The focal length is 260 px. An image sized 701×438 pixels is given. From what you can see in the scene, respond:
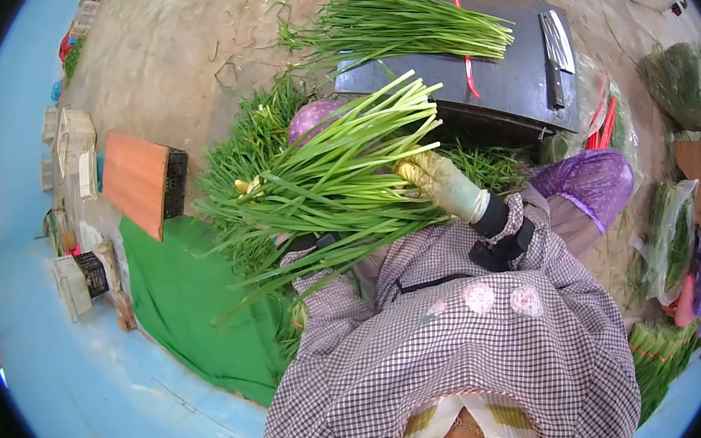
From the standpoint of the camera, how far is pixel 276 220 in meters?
0.378

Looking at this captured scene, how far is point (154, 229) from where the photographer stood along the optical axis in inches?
30.15

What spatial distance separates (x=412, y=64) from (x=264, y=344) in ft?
4.036

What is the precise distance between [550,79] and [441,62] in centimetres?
26.9

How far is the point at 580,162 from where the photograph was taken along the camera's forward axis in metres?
0.353

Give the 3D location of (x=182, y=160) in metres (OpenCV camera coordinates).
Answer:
(-0.756, -0.254, 0.959)

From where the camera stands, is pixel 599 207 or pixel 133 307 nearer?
pixel 599 207

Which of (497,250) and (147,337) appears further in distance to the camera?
(147,337)

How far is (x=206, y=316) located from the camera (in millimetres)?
1115

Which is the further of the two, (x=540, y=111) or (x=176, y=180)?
(x=176, y=180)

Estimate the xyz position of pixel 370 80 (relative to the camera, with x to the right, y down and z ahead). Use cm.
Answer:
(4.2, -30.1, 50.4)

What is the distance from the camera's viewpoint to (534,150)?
2.142ft

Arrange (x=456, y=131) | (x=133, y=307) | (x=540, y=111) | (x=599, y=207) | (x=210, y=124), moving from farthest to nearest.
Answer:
1. (x=133, y=307)
2. (x=210, y=124)
3. (x=456, y=131)
4. (x=540, y=111)
5. (x=599, y=207)

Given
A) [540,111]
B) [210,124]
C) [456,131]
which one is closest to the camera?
[540,111]

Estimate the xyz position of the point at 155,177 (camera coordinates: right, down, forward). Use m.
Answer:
(-0.704, -0.144, 0.726)

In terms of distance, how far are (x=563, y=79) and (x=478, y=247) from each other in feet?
1.590

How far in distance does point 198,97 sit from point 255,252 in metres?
0.791

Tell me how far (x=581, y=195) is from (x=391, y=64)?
477 millimetres

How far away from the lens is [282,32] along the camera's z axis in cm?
79.7

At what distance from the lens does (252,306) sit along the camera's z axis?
3.369 feet

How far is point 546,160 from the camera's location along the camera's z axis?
57.6cm

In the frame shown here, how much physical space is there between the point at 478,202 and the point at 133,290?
1.963 metres

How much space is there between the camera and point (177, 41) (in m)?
0.881
